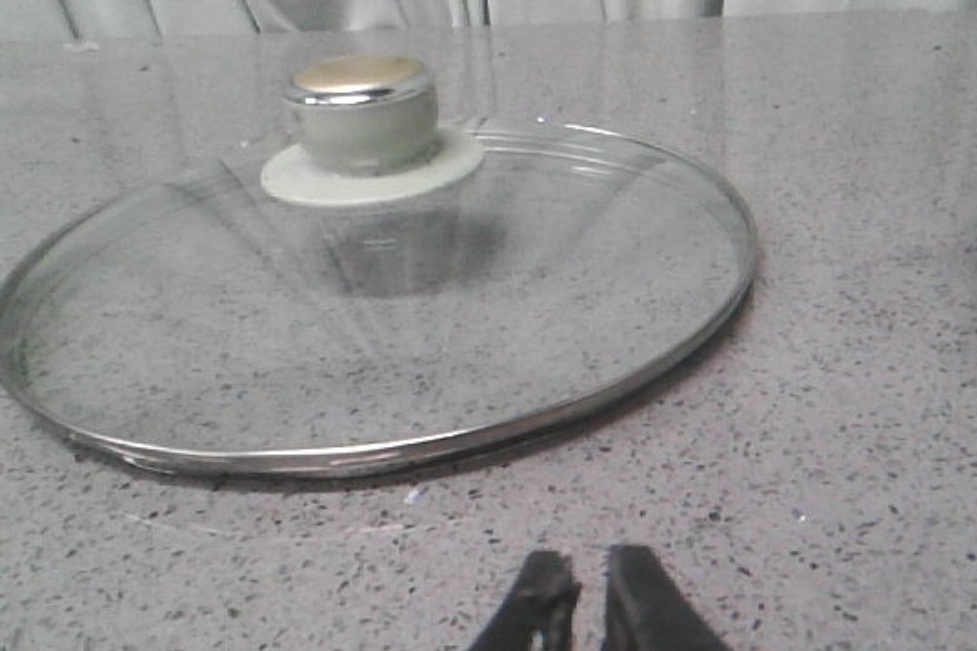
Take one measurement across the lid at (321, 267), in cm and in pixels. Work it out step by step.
True span ≈ 25.4 cm
Edges: (19, 267), (754, 267)
Span in pixels = 754 - 19 = 735 px
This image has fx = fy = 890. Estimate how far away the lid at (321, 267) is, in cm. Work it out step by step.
Distance = focal length · true span / span in pixels = 890 · 25.4 / 735 = 30.8 cm
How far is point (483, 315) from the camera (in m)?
0.276
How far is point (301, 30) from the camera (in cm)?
61.3
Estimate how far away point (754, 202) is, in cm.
33.6
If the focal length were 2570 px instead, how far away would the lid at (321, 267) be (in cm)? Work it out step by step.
Distance = focal length · true span / span in pixels = 2570 · 25.4 / 735 = 88.8 cm
